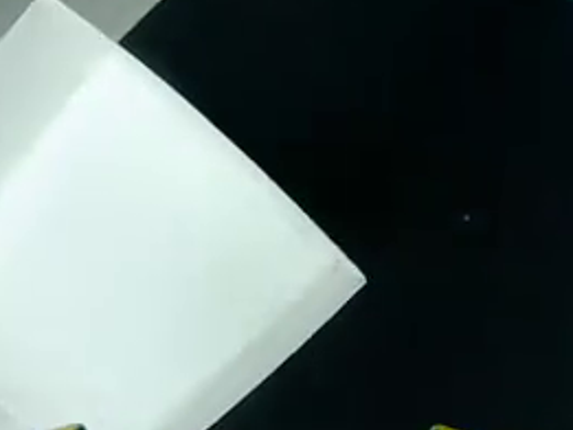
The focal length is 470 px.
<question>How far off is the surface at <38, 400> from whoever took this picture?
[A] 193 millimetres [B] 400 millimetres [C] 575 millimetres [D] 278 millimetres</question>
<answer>B</answer>
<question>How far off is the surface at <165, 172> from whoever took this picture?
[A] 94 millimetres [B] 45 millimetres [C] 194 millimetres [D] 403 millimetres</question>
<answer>D</answer>
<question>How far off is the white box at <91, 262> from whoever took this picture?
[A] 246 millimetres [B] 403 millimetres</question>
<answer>B</answer>
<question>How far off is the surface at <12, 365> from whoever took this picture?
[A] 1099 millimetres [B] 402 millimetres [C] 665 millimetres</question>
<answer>B</answer>
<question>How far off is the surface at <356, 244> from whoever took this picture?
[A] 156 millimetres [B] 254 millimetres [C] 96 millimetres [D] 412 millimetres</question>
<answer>D</answer>
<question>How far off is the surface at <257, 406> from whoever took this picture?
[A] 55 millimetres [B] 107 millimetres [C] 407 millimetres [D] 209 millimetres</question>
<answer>C</answer>
